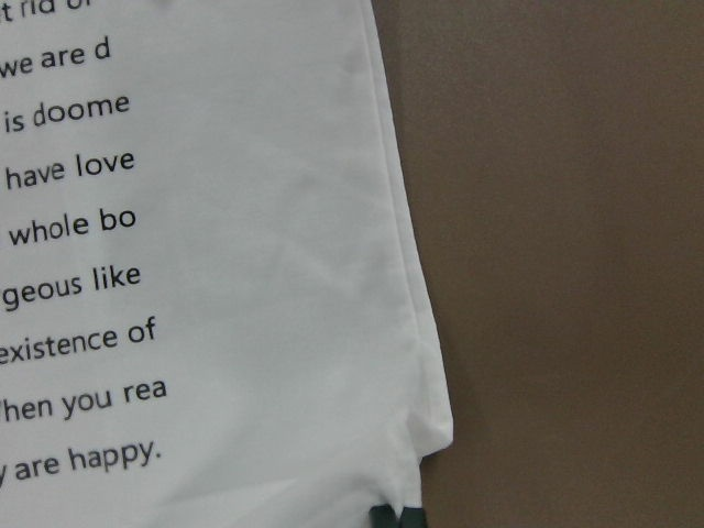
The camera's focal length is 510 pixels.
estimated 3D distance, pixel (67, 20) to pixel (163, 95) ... 1.9 inches
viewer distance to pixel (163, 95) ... 7.8 inches
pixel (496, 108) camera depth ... 7.8 inches
